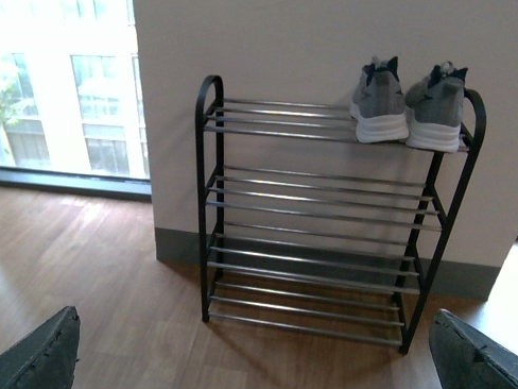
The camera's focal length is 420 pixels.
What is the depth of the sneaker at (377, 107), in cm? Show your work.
Physical size ≈ 12.1 cm
Edges: (372, 62), (381, 140)
Size in the image = √((381 − 372)² + (140 − 62)²) = 79 px
Distance = focal length × physical size ÷ size in the image = 420 × 12.1 ÷ 79 = 64.3 cm
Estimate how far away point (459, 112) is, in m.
0.614
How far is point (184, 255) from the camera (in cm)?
120.1
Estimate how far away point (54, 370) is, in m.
0.085
